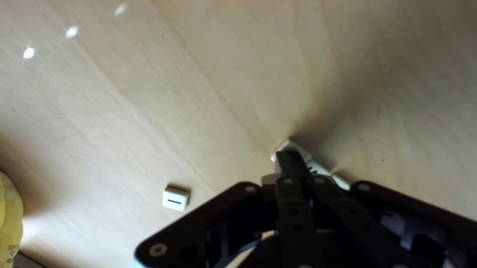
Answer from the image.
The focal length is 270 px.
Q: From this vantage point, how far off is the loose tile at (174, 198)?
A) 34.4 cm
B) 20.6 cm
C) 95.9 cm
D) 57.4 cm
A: B
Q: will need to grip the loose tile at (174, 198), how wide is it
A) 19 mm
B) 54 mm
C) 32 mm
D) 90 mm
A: A
